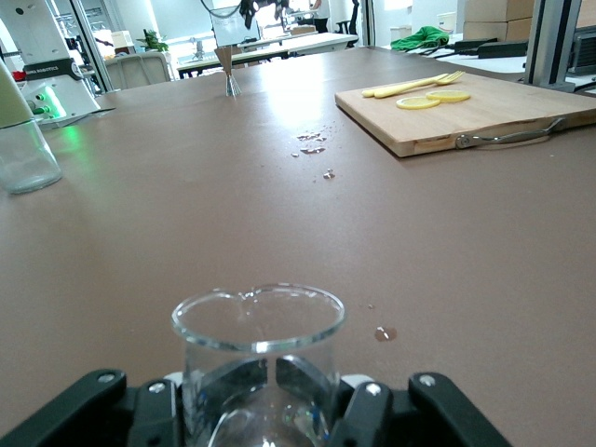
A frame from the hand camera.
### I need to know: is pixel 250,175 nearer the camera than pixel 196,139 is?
Yes.

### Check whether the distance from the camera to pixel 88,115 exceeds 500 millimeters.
Yes.

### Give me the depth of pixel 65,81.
Its depth is about 929 millimeters.

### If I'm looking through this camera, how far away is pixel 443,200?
Somewhere near 283 millimeters.

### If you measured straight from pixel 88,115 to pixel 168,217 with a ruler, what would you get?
Roughly 877 millimeters in a straight line.

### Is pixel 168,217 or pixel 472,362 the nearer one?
It looks like pixel 472,362 is nearer.

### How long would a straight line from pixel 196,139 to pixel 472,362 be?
Roughly 530 millimeters in a straight line.

